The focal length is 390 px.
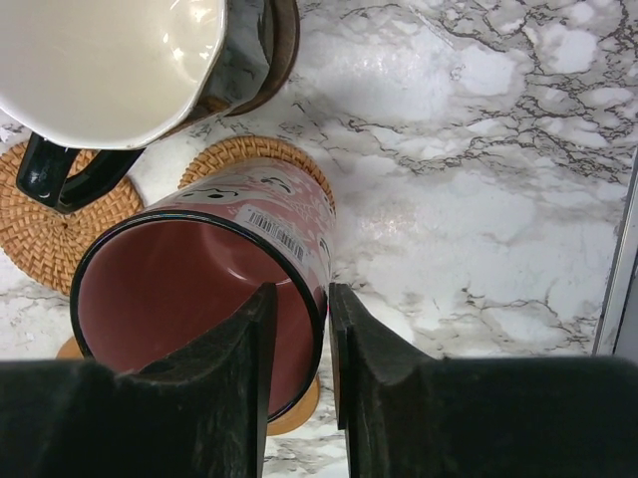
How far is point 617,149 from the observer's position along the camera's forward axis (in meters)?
0.22

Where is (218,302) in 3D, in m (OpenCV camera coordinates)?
(-0.057, 0.034, 0.219)

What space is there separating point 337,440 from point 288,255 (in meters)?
0.24

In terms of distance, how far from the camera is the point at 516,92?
0.695 ft

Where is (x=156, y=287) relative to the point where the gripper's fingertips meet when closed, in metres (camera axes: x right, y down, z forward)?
(-0.067, 0.003, 0.026)

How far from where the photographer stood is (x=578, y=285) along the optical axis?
9.72 inches

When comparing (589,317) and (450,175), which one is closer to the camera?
(450,175)

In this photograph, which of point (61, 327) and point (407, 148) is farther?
point (61, 327)

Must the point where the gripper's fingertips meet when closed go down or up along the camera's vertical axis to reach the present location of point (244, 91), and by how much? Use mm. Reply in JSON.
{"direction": "up", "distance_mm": 83}

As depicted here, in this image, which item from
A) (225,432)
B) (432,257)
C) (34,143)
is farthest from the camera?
(432,257)

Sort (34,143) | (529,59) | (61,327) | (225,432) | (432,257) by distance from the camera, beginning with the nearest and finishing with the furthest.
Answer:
(225,432)
(34,143)
(529,59)
(432,257)
(61,327)

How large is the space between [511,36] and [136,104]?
0.614ft

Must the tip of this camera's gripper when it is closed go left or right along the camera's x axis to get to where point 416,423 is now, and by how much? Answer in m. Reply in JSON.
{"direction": "right", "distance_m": 0.017}

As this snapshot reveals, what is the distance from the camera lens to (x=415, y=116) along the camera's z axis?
0.22m

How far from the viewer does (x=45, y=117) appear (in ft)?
0.40

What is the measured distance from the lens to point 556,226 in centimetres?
23.5

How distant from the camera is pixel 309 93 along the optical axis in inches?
8.66

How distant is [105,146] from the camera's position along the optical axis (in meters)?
0.12

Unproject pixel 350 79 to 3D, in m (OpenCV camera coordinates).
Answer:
(0.016, -0.089, 0.216)

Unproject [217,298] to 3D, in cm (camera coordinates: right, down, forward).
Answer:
(-5.8, 3.2, 22.1)

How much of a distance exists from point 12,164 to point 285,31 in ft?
0.62

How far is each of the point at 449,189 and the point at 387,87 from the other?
6.9 cm

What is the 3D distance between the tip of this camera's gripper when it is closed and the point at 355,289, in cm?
11.5

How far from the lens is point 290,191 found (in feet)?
0.56

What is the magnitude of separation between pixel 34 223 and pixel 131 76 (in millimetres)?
147

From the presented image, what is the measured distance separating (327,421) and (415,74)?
0.818ft
